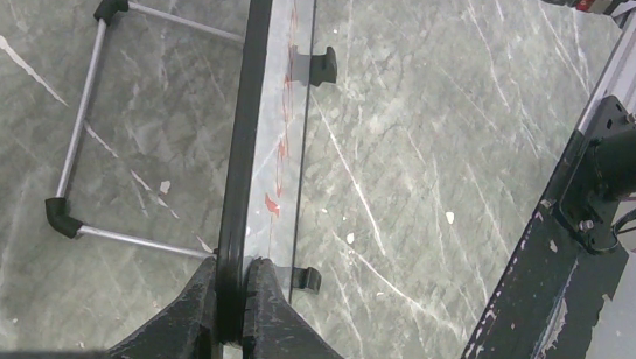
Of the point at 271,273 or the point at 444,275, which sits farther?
the point at 444,275

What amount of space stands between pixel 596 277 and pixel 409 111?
0.852 feet

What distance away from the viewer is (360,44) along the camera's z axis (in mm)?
435

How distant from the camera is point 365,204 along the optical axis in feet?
1.286

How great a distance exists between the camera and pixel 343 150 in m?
0.394

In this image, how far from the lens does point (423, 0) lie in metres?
0.494

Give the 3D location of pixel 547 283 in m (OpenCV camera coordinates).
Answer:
(0.208, 0.096, 0.478)

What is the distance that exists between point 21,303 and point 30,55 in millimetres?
145

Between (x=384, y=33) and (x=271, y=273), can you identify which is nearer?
(x=271, y=273)

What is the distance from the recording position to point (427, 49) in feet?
1.573

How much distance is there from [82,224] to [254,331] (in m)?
0.219

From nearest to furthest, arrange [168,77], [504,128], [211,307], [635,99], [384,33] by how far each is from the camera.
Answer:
[211,307]
[168,77]
[384,33]
[504,128]
[635,99]

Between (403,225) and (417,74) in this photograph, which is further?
(417,74)

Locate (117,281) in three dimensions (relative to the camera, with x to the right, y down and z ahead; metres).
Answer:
(-0.116, 0.059, 0.277)

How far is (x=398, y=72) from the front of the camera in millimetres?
450

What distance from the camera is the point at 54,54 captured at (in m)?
0.292

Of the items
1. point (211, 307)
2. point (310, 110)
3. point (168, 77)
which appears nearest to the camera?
point (211, 307)

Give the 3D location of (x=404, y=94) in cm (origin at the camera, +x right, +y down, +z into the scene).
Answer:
(7.2, -7.2, 44.7)

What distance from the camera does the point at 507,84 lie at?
1.742 ft

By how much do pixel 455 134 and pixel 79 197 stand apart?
0.325 meters

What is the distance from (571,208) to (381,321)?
0.258 metres

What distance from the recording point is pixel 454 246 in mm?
431

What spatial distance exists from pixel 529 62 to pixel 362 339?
364mm
